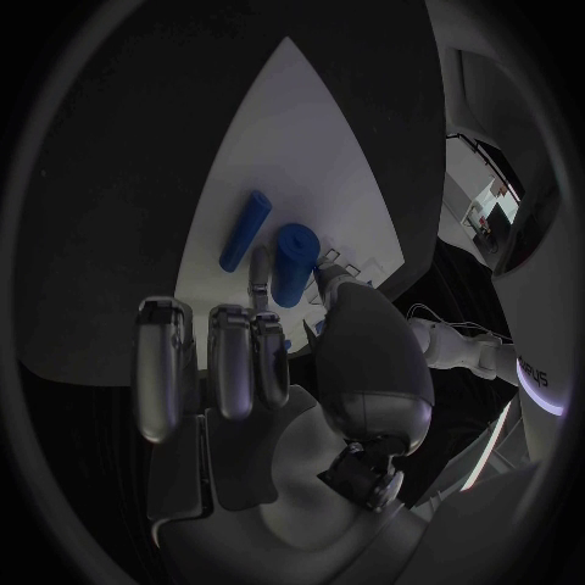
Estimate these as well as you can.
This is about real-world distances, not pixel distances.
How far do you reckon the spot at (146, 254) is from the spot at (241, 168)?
~8.6 centimetres
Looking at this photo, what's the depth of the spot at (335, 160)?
~9.9 centimetres
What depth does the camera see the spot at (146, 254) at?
~9.4 centimetres
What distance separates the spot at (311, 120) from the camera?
~7.5 centimetres
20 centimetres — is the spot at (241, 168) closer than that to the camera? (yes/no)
yes
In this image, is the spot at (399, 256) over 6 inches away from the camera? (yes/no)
yes
